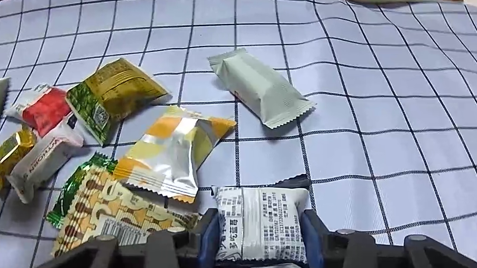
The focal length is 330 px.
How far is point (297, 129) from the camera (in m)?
0.217
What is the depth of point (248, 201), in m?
0.138
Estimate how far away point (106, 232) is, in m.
0.144
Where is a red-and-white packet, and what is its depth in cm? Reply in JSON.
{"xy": [42, 108], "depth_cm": 21.1}
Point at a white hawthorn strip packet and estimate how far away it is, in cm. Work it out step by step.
Location: (251, 80)
Edge pixels: (243, 103), (273, 69)
Size in pixels = √((273 - 243)² + (103 - 69)²) = 45 px
Actual size ≈ 3.1 cm
Distance from the camera = focal length × actual size / size in pixels = 330 × 3.1 / 45 = 22.7 cm
